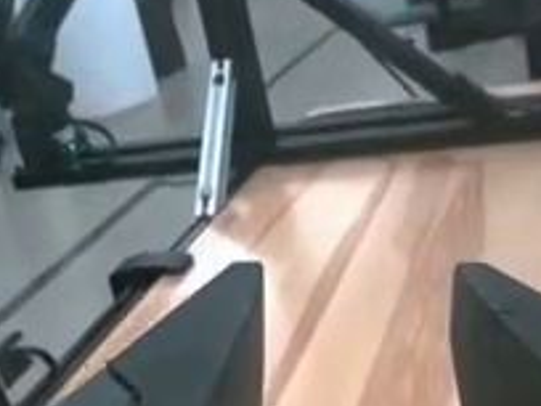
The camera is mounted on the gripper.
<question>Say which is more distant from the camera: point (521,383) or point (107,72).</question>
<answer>point (107,72)</answer>
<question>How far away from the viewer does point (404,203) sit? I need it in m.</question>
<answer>0.669</answer>
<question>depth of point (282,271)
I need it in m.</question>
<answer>0.605</answer>
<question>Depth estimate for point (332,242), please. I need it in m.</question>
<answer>0.628</answer>
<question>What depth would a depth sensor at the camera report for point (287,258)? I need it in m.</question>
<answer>0.621</answer>
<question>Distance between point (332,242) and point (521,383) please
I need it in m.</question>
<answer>0.545</answer>
